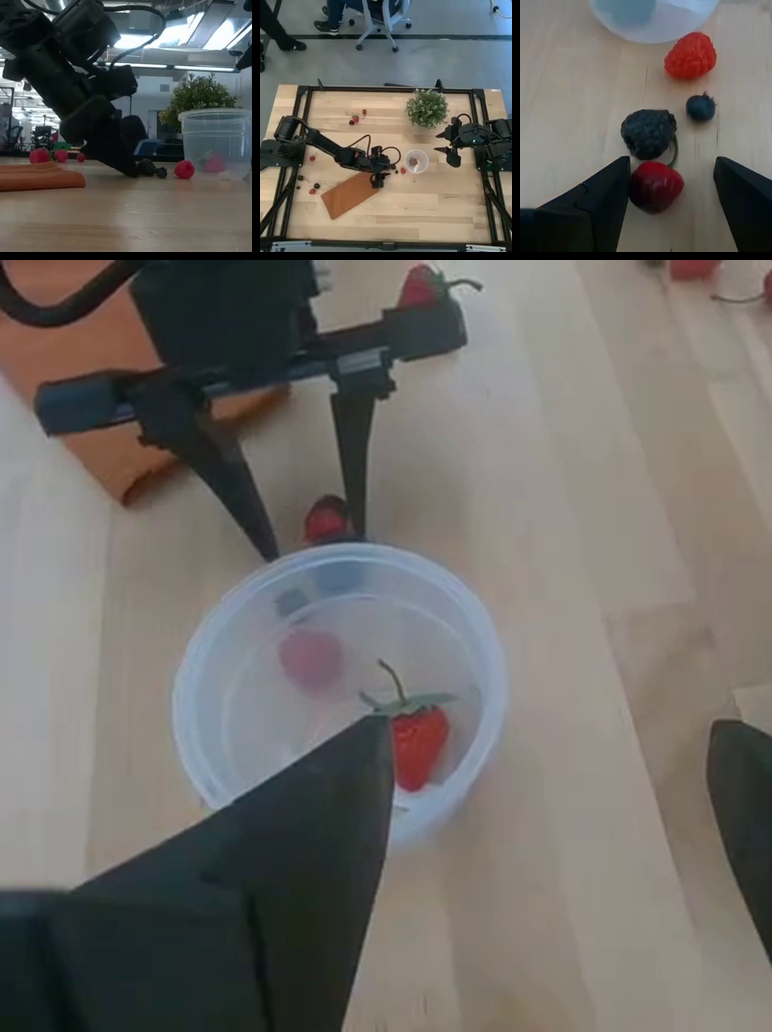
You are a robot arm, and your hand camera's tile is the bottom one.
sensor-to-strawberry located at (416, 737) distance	282 mm.
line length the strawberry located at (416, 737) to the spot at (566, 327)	275 mm.
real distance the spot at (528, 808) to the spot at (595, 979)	68 mm.
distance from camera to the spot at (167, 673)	336 mm.
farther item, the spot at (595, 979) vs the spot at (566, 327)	The spot at (566, 327).
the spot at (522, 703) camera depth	303 mm.
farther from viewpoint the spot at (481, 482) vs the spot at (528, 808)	The spot at (481, 482).
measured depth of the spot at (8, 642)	356 mm.
